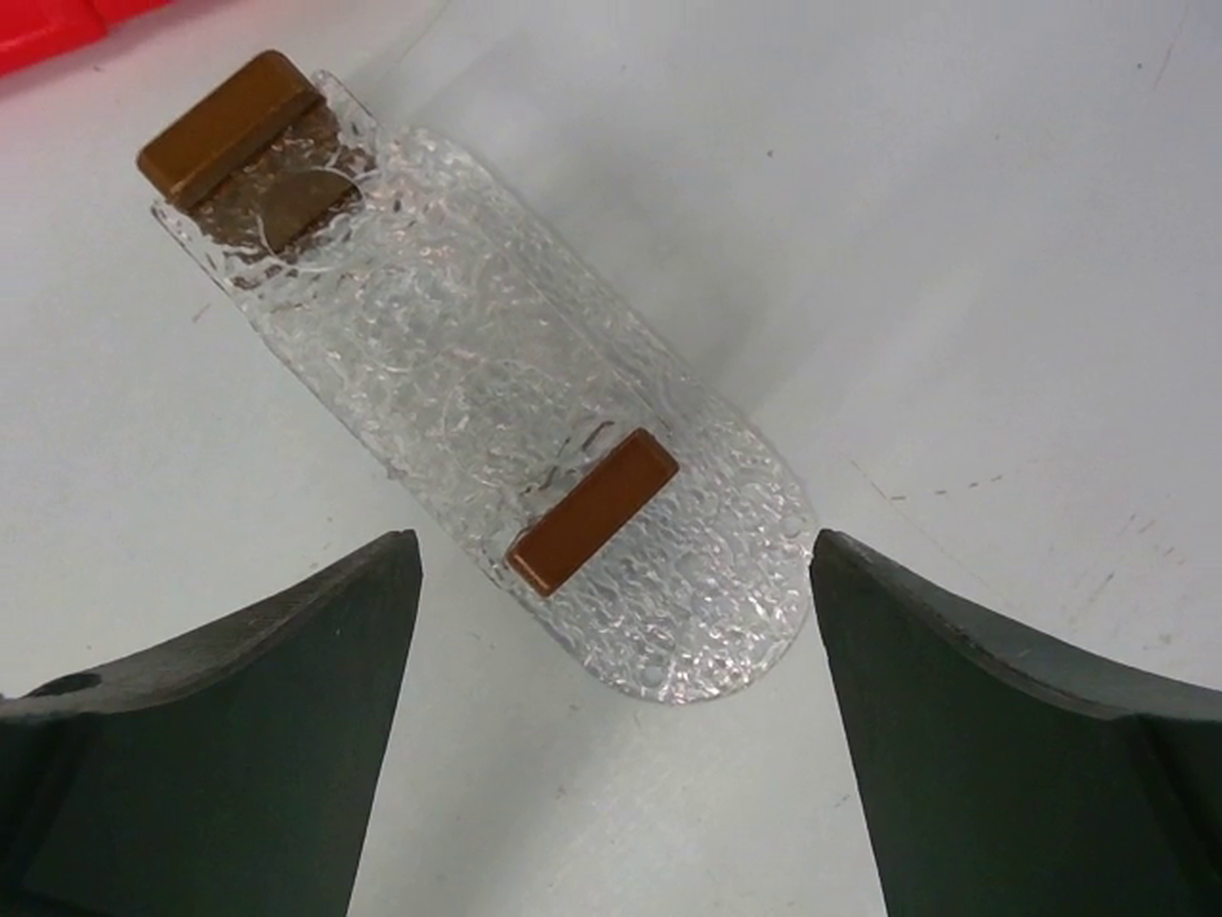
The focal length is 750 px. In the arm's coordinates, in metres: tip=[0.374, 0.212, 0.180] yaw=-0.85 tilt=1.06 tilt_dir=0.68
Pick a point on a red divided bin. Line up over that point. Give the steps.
Red divided bin: at (65, 33)
Where the gripper would land: (589, 571)
Offset right in the image ≈ -0.204 m
Offset up in the image ≈ 0.204 m
Image right, in the arm's axes = (cos(yaw), sin(yaw)) = (cos(-0.85), sin(-0.85)) = (0.660, -0.751)
Image up, in the arm's axes = (-sin(yaw), cos(yaw)) = (0.751, 0.660)
Move = offset right × image right + offset up × image up = -0.204 × (0.660, -0.751) + 0.204 × (0.751, 0.660) = (0.019, 0.288) m
New position = tip + move = (0.374, 0.212) + (0.019, 0.288) = (0.393, 0.500) m
Length of the move = √(0.019² + 0.288²) = 0.289 m
Lined up already (within 0.02 m)? 0.289 ≥ 0.02, so no
